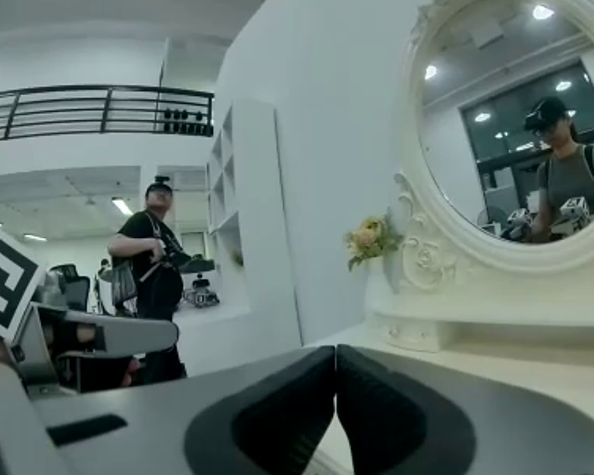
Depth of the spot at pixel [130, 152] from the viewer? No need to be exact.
282 centimetres
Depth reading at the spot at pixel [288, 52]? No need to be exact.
115 centimetres
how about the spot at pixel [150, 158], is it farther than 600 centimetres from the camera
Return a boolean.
false
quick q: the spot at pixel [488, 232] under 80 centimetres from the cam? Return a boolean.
true
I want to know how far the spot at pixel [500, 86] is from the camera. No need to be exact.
34 centimetres
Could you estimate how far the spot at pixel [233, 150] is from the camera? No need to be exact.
119 centimetres
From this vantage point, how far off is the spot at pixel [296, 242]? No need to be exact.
117 centimetres
